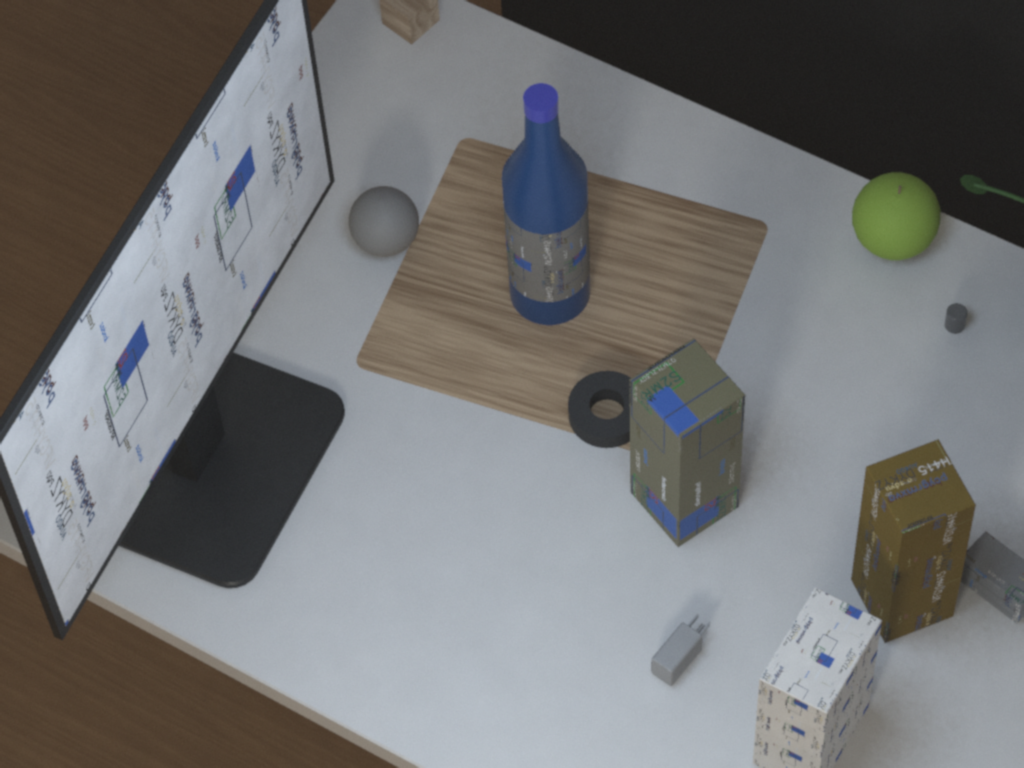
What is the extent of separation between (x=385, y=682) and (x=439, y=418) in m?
0.269

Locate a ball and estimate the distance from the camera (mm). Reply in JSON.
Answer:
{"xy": [383, 221], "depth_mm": 2702}

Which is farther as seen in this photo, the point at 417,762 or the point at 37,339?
the point at 37,339

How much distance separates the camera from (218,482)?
2622mm

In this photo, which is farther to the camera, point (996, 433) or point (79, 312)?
point (996, 433)

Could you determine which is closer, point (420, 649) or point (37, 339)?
point (420, 649)

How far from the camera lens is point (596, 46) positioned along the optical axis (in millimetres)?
3323

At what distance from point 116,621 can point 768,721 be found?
1.104 m

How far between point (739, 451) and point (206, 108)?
0.556 meters

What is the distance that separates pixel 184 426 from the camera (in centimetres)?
251.5

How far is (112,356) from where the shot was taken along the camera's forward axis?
230.9 centimetres

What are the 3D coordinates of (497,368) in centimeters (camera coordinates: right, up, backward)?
(-1.3, 1.4, -268.5)

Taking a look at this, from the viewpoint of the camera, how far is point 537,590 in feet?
8.411

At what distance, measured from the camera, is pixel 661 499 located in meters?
2.546

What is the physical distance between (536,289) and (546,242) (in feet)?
0.260

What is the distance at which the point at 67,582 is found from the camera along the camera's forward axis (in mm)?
2387

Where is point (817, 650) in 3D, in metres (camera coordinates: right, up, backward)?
(0.246, -0.215, -2.340)

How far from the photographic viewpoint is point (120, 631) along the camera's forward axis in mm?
3265
